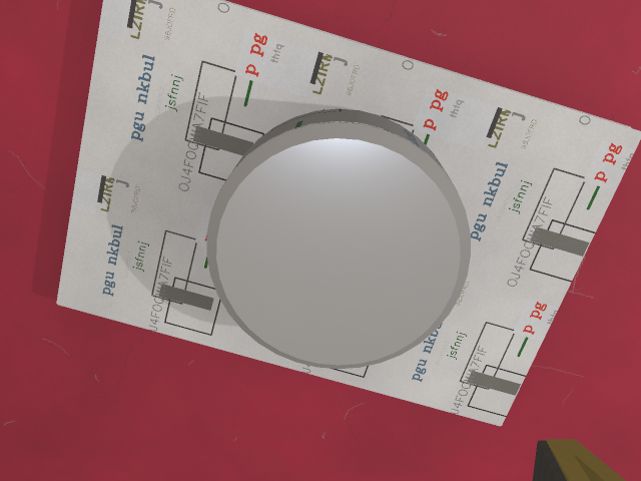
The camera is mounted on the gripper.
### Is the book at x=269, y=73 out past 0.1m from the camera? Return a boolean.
true

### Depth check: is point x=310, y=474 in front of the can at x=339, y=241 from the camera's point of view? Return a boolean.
false

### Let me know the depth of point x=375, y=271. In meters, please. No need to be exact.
0.19m

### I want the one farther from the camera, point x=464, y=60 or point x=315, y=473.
point x=315, y=473

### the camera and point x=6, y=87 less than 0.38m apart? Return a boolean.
true

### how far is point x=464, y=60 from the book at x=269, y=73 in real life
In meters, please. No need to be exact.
0.07m

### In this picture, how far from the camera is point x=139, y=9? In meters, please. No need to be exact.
0.20m

